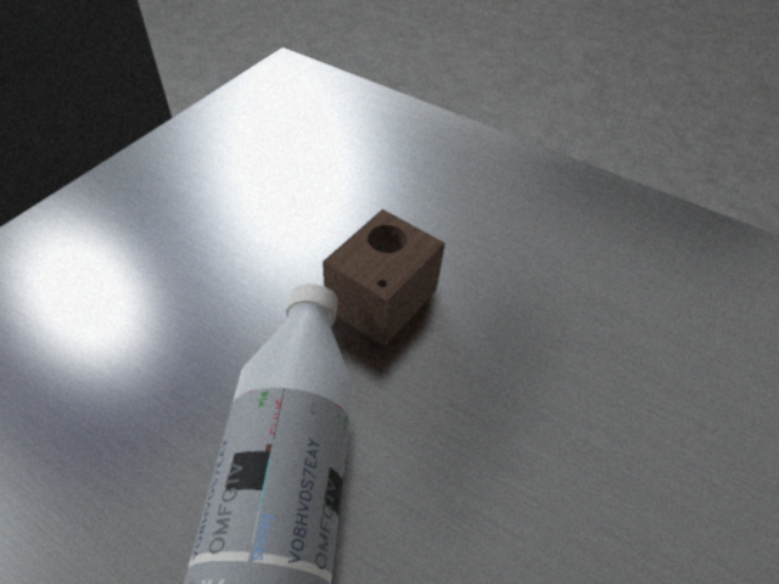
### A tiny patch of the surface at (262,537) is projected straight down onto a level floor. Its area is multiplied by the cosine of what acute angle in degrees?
5 degrees

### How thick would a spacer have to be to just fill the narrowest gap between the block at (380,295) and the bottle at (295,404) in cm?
0.8 centimetres

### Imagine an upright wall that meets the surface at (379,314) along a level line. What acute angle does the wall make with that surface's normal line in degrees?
90 degrees

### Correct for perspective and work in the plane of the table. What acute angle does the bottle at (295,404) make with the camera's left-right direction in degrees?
86 degrees

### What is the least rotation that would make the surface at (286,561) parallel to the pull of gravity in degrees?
63 degrees

